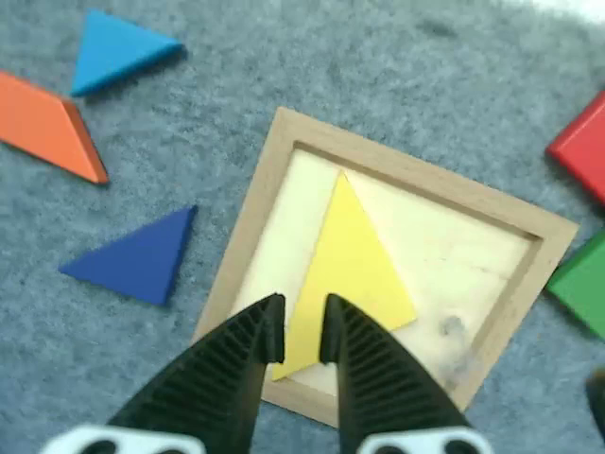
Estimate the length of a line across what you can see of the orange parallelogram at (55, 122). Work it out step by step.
Real size ≈ 2.5 cm
Edge pixels: (39, 158), (66, 99)
Apparent size = √((66 - 39)² + (158 - 99)²) = 65 px
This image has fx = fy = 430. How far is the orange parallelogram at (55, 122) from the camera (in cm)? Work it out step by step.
Distance = focal length × real size / apparent size = 430 × 2.5 / 65 = 16.5 cm
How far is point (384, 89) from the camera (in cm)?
16.1
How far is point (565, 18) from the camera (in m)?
0.150
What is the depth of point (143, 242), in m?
0.172
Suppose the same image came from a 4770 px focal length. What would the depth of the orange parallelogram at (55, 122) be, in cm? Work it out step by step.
Distance = focal length × real size / apparent size = 4770 × 2.5 / 65 = 183.5 cm
